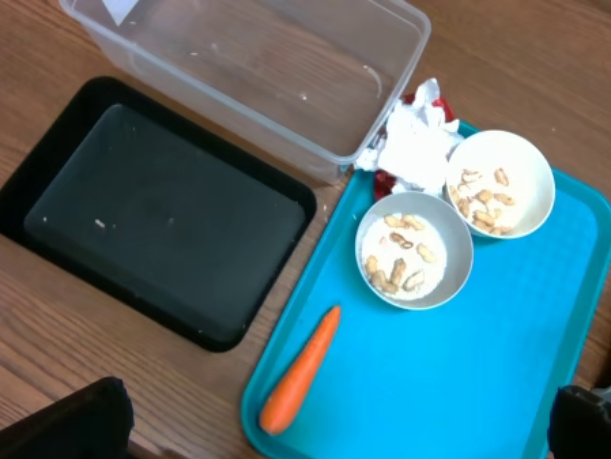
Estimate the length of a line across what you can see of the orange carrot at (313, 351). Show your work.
Real span ≈ 13.6 cm
Edge pixels: (267, 432), (339, 307)
Apparent span = √((339 - 267)² + (432 - 307)²) = 144 px
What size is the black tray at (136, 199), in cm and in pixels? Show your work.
Real span ≈ 27.4 cm
Edge pixels: (38, 144), (275, 278)
Apparent span = √((275 - 38)² + (278 - 144)²) = 272 px
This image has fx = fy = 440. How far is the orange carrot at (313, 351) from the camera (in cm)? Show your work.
Depth = focal length · real span / apparent span = 440 · 13.6 / 144 = 41.6 cm
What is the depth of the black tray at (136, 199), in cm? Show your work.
Depth = focal length · real span / apparent span = 440 · 27.4 / 272 = 44.3 cm
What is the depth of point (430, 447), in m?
0.448
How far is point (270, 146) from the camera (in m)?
0.461
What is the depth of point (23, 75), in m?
0.479
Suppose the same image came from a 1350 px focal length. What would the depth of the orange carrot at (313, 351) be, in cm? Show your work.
Depth = focal length · real span / apparent span = 1350 · 13.6 / 144 = 127.5 cm
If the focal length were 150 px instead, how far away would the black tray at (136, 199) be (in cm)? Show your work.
Depth = focal length · real span / apparent span = 150 · 27.4 / 272 = 15.1 cm
